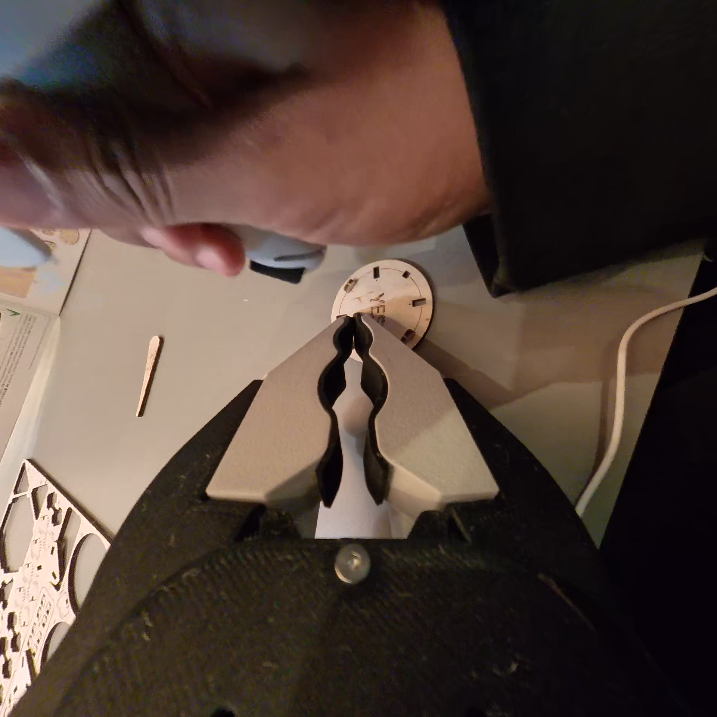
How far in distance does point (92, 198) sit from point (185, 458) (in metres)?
0.059

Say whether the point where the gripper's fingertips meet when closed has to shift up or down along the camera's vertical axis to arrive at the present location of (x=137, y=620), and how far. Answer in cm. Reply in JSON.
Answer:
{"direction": "down", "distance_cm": 5.3}

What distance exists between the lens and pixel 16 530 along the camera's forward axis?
26.8 centimetres

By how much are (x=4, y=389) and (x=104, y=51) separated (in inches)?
15.41

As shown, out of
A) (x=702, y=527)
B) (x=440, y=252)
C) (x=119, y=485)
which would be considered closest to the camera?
(x=702, y=527)

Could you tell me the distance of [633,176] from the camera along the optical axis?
0.210ft

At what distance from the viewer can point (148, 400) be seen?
22.1cm

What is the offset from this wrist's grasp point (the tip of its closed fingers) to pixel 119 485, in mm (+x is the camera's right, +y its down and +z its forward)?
(-172, 106, 64)

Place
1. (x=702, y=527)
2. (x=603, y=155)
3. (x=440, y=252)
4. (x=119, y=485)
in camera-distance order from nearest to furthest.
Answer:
1. (x=603, y=155)
2. (x=702, y=527)
3. (x=440, y=252)
4. (x=119, y=485)

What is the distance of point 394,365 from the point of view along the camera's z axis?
4.07 inches

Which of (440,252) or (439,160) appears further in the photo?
(440,252)

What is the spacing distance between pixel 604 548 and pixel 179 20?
16.6 centimetres

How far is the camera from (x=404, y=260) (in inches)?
5.91

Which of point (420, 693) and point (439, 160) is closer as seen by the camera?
point (420, 693)

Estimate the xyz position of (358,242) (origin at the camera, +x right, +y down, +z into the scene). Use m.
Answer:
(0.000, -0.033, 0.085)

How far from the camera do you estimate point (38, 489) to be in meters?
0.265

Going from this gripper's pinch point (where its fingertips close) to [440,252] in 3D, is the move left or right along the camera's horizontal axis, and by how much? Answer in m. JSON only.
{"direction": "right", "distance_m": 0.039}

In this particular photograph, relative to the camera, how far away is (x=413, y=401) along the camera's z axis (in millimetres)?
90

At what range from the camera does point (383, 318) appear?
148 millimetres

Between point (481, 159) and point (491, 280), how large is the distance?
6.5cm

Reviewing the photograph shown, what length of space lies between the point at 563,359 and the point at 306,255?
0.106m

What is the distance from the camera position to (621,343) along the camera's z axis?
10.3 cm

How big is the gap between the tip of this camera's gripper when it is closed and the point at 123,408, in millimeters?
205

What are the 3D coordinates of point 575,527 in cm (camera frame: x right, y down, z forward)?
(4.3, 3.3, 5.9)

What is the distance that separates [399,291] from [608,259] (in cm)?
8.1

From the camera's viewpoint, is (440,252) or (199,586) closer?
(199,586)

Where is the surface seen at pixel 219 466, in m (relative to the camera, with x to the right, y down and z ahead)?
(-0.032, 0.025, 0.070)
